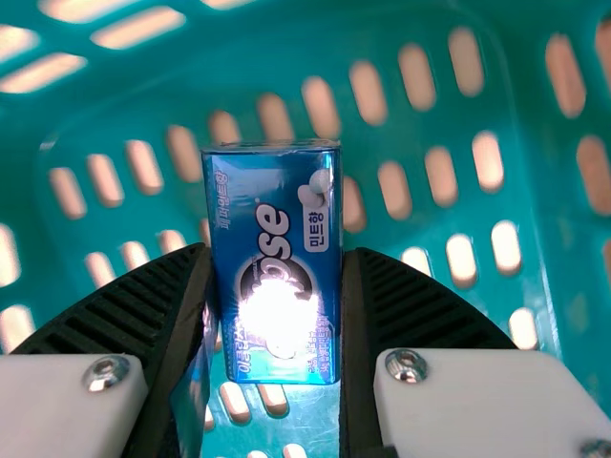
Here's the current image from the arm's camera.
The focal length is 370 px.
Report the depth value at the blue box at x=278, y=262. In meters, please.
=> 0.109 meters.
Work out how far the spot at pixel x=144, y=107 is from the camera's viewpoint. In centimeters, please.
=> 15.0 centimeters.
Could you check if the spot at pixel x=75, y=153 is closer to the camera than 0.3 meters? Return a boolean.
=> True
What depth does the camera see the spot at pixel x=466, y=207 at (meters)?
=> 0.151 meters.
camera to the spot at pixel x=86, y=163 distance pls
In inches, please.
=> 6.2 inches.
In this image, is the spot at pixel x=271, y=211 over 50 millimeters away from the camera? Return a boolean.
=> True
